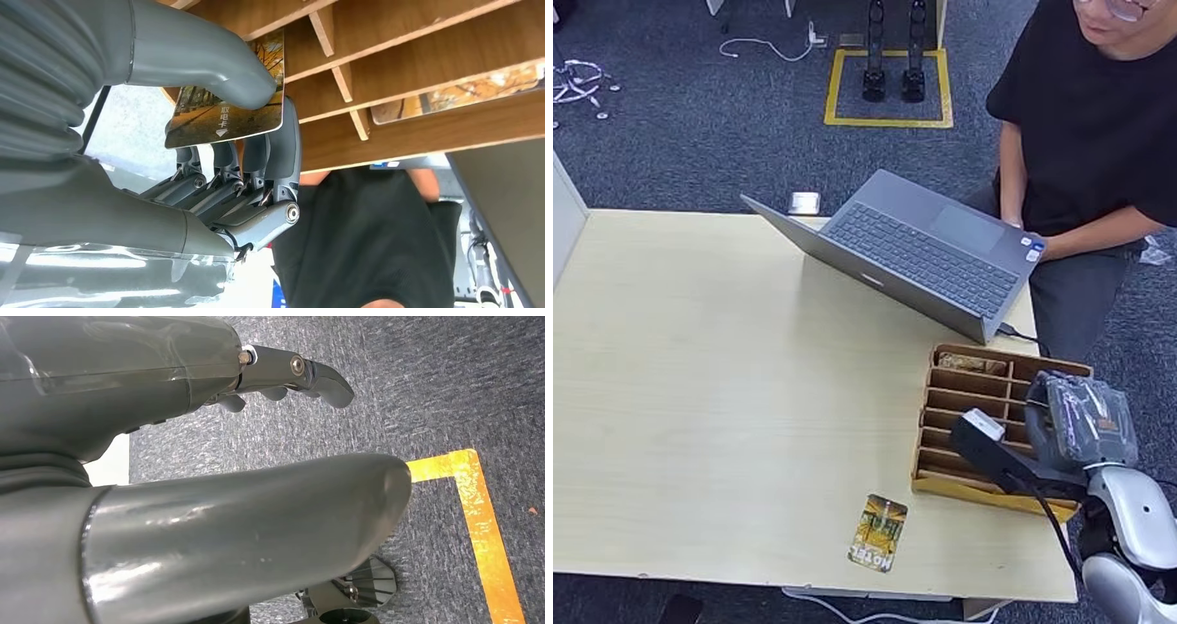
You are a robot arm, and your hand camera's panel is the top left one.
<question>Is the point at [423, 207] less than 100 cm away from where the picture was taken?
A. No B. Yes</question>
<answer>B.</answer>
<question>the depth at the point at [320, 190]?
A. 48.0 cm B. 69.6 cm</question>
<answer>B.</answer>
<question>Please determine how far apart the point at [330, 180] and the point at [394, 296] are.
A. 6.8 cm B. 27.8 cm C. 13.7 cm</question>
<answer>B.</answer>
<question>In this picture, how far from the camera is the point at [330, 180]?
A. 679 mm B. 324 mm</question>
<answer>A.</answer>
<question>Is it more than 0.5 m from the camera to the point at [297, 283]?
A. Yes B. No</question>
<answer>A.</answer>
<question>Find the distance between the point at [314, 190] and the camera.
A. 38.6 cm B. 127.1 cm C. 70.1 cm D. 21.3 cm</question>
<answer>C.</answer>
